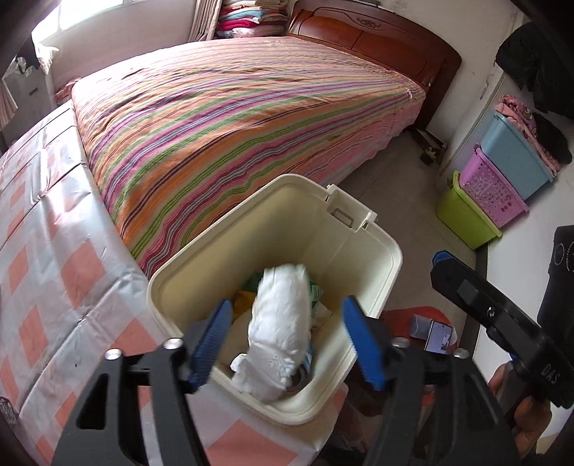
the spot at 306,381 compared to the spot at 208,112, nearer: the spot at 306,381
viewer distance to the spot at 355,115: 52.6 cm
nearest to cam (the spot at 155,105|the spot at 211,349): the spot at 211,349
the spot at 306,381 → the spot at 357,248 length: 16.5 cm
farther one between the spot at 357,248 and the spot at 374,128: the spot at 374,128
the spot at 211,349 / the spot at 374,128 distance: 89.5 cm
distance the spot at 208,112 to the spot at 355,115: 41.9 cm
